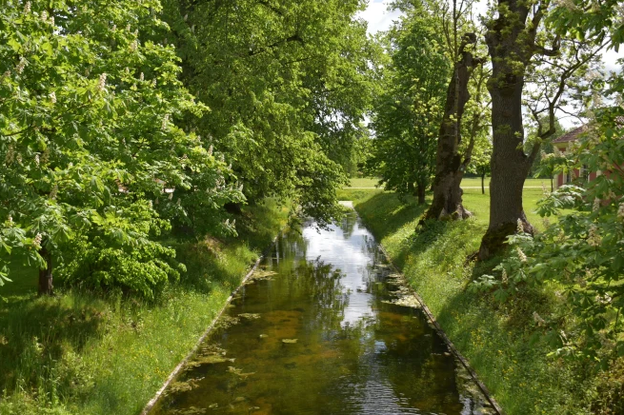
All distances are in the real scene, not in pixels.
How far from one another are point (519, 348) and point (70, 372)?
9142 mm

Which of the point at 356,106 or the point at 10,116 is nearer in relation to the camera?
the point at 10,116

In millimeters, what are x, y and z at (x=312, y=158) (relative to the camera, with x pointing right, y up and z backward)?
(-4, 2227, -26244)

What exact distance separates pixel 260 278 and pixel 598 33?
1798 cm

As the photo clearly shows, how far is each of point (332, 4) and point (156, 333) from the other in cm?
1644

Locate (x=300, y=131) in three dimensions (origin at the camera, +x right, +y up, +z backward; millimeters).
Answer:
(-487, 3201, -24420)

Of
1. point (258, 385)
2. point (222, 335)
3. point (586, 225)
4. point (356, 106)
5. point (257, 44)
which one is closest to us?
point (586, 225)

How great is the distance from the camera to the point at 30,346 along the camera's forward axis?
35.5 ft

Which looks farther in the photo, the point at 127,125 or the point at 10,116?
the point at 127,125

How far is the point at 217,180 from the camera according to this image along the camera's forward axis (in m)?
17.0

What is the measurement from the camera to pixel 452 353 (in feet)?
48.7

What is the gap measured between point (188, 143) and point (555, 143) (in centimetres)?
5204

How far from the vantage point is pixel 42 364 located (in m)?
10.7

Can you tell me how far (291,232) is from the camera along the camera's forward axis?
40.2 m

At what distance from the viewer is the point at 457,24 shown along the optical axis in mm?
25732

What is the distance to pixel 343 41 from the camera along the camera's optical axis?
28.0m

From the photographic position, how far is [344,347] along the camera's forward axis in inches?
598

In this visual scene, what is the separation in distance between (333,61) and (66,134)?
1854 centimetres

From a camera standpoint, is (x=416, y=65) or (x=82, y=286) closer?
(x=82, y=286)

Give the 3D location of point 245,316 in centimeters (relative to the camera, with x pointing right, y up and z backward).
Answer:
(-210, -343, -1812)

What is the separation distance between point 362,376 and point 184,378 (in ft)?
13.2

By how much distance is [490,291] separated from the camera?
16.4 meters

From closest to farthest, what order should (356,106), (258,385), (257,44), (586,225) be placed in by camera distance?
(586,225) < (258,385) < (257,44) < (356,106)
